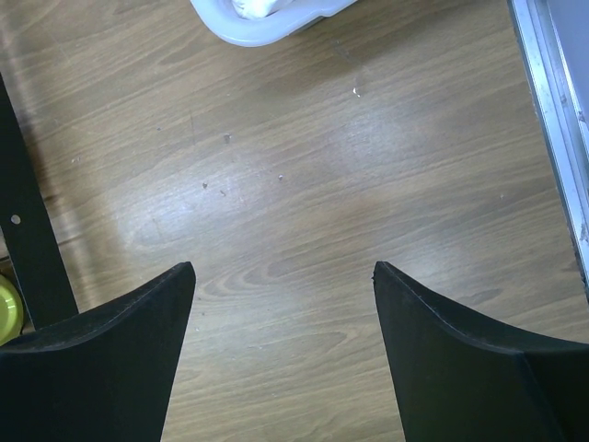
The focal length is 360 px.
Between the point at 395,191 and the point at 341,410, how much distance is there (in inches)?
8.21

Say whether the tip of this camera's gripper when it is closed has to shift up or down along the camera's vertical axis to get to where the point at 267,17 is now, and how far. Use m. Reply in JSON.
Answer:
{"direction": "up", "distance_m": 0.136}

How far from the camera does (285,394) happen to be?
1.131 ft

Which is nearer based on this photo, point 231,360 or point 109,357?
point 109,357

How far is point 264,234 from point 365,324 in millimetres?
122

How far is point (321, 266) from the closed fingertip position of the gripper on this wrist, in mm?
177

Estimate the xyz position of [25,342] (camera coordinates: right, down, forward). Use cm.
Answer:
(-5.6, 2.4, 7.3)

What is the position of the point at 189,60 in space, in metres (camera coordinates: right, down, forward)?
(-0.096, -0.145, 0.320)

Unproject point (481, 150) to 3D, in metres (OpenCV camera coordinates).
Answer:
(0.149, -0.058, 0.289)

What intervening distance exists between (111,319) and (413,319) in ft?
0.256

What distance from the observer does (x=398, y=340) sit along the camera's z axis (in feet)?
0.371

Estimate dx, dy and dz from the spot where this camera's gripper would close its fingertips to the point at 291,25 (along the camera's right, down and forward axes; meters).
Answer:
(0.003, -0.130, 0.052)

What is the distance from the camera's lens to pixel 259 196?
0.325 m

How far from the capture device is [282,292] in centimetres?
33.2

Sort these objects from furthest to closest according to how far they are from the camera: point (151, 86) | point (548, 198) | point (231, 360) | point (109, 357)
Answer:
point (231, 360) > point (151, 86) > point (548, 198) > point (109, 357)

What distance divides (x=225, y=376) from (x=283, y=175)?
204 mm

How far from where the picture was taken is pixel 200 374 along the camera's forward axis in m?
0.357

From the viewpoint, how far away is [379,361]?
32.5 cm

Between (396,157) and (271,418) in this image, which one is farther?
(271,418)

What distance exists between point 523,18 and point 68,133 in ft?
1.351

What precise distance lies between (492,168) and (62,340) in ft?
1.004

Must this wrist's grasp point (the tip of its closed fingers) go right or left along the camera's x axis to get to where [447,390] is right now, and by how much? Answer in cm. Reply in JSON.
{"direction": "right", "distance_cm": 3.9}

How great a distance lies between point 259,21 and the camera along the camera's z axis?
0.671 feet

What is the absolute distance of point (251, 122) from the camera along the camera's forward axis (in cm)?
31.7

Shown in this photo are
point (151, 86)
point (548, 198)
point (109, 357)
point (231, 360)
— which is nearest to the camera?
point (109, 357)

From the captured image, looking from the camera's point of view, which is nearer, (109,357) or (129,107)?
(109,357)

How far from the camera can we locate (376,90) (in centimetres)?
29.7
